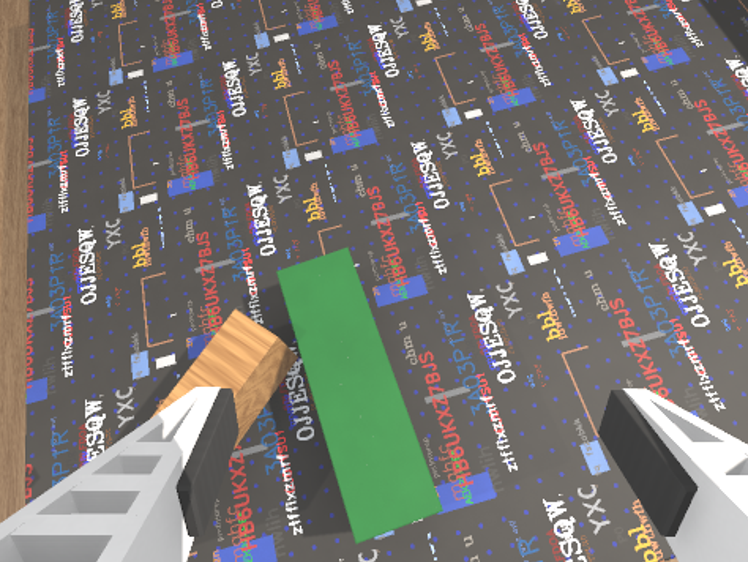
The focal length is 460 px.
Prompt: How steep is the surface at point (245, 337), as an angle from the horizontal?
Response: 0 deg

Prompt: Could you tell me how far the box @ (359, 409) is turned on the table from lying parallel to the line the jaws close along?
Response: 71 deg

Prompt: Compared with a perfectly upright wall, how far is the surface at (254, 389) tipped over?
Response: 0 deg

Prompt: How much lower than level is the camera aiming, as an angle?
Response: 68 deg

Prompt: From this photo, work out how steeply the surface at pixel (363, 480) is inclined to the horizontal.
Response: 0 deg

